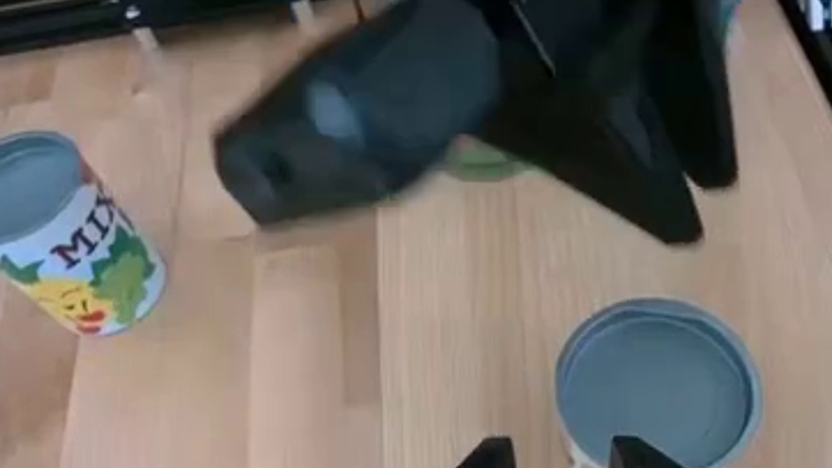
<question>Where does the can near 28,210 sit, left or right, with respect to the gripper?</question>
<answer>The answer is left.</answer>
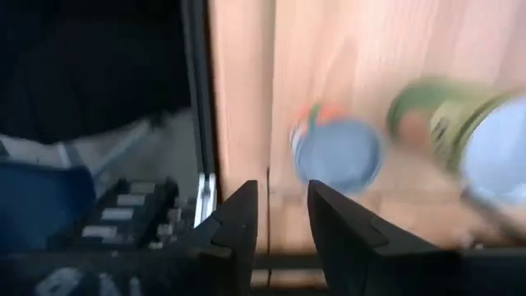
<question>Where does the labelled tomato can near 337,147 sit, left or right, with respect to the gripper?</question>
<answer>The answer is right.</answer>
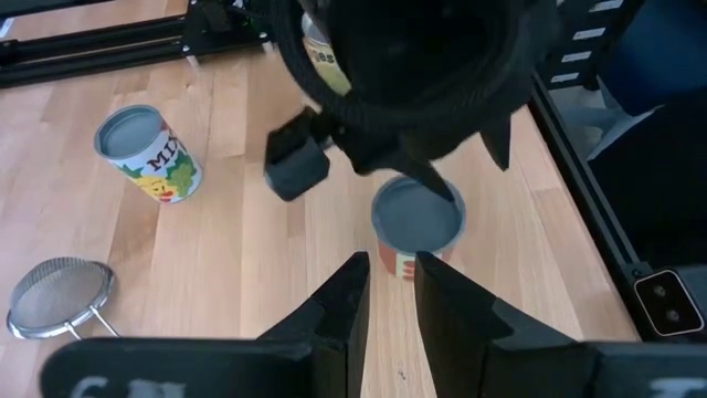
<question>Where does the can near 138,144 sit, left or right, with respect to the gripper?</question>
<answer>The answer is left.</answer>
